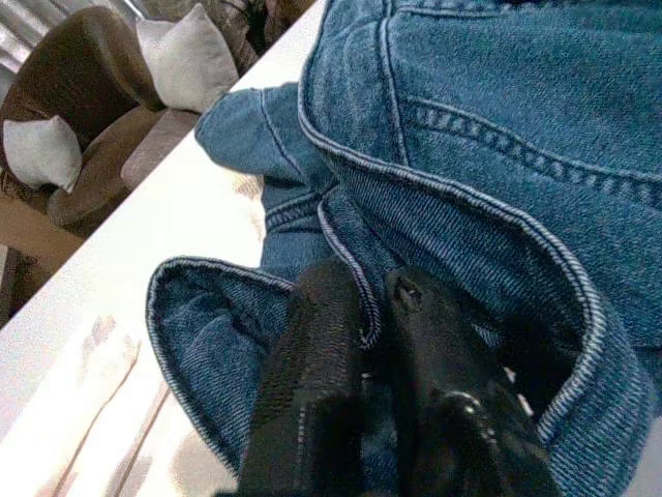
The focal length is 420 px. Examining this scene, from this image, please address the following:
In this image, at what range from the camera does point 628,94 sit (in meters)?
0.10

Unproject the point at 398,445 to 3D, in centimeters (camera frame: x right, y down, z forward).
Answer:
(1.0, 3.1, 6.7)

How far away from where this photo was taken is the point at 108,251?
0.33 m

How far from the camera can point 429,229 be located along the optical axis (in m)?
0.09

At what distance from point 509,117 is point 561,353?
60mm

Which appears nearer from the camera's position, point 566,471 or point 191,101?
point 566,471

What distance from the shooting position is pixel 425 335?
6.7 centimetres

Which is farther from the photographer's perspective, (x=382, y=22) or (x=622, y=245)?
(x=382, y=22)

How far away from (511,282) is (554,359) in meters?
0.02

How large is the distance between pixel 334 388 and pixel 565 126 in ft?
0.29

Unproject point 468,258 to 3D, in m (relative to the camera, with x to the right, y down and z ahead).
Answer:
(0.028, 0.001, 0.088)

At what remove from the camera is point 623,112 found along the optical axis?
10.1cm

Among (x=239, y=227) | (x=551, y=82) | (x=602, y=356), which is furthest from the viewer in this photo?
(x=239, y=227)

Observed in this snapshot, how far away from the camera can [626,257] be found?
84mm

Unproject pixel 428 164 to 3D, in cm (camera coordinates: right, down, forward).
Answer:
(2.4, -2.2, 10.6)

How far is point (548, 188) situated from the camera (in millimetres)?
94

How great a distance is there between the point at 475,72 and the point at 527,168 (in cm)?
3.3

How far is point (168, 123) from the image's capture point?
3.348ft

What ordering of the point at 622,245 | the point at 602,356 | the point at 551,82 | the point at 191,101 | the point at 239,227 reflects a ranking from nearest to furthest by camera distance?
the point at 602,356
the point at 622,245
the point at 551,82
the point at 239,227
the point at 191,101

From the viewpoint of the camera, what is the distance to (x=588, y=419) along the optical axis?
63 mm

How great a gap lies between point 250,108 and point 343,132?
0.09 m

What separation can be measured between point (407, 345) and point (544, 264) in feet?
0.10

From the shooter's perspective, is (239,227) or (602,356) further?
(239,227)
